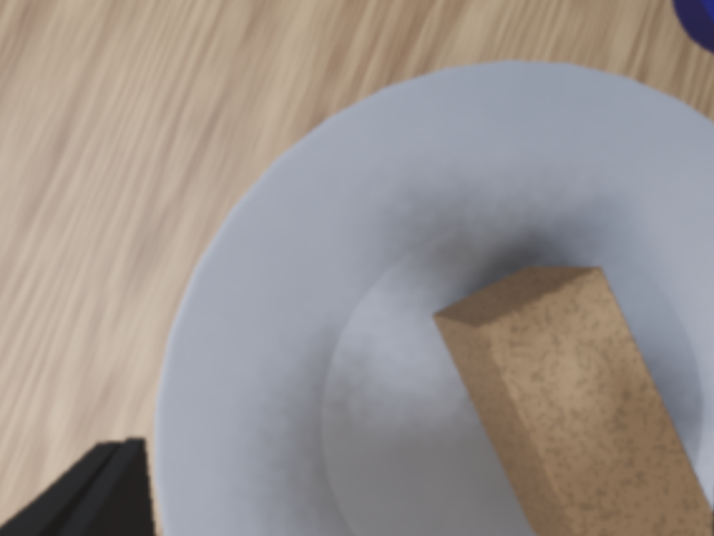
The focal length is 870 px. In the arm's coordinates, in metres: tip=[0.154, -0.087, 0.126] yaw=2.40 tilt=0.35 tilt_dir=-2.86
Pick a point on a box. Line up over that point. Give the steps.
Box: pixel (579, 426)
Where the gripper would land: (325, 349)
Gap right in the image: about 0.061 m
Gap up in the image: about -0.016 m
Image right, in the arm's axes = (cos(yaw), sin(yaw)) = (cos(2.40), sin(2.40)) = (-0.737, 0.675)
Image up, in the arm's axes = (-sin(yaw), cos(yaw)) = (-0.675, -0.737)
Move = gap right * image right + gap up * image up = 0.061 * (-0.737, 0.675) + (-0.016) * (-0.675, -0.737) = (-0.034, 0.053) m
Goal = tip + move = (0.154, -0.087) + (-0.034, 0.053) = (0.120, -0.034) m
Distance to move = sqrt((-0.034)^2 + 0.053^2) = 0.063 m
Lined up before the move (within 0.02 m)? 0.063 >= 0.02, so no
